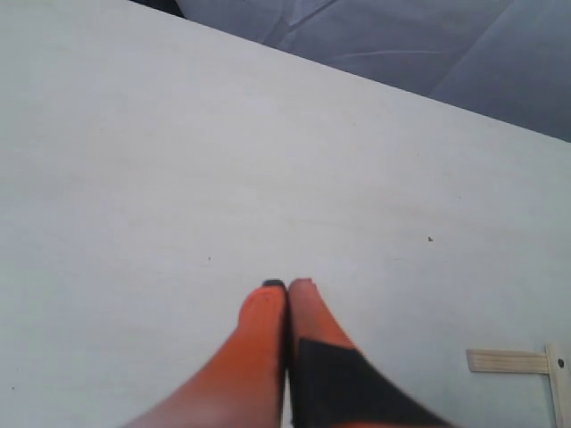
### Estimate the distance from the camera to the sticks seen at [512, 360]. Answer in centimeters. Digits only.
40.2

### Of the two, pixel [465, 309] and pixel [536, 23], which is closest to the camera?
pixel [465, 309]

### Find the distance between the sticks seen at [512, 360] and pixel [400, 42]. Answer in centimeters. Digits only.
44.8

